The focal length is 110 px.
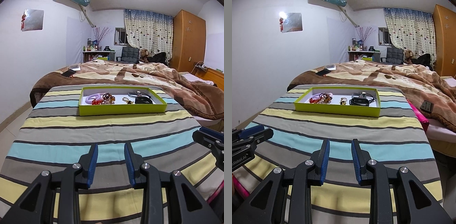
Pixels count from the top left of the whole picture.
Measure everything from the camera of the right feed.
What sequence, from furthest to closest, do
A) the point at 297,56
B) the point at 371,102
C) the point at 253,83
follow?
1. the point at 297,56
2. the point at 253,83
3. the point at 371,102

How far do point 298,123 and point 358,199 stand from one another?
9.83 inches

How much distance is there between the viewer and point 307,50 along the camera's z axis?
1.59m

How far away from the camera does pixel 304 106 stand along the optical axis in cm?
33.2

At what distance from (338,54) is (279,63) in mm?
1433

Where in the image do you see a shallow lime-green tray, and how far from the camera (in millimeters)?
(337, 110), 314 millimeters

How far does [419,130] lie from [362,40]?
9.992ft

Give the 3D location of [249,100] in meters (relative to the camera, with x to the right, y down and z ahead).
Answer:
(-1.339, -0.185, 1.044)

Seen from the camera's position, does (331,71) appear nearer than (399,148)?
No

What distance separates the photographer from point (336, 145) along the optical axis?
0.722 ft

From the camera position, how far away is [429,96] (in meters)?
0.56

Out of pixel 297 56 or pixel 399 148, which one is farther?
pixel 297 56

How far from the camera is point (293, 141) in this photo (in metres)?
0.23

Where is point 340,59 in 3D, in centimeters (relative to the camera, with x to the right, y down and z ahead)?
(-8.0, -127.3, 235.3)

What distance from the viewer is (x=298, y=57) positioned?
4.927ft

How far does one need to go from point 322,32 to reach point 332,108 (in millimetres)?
2129

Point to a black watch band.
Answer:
(359,101)

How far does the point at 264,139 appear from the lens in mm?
133

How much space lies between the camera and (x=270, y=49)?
3.477 feet
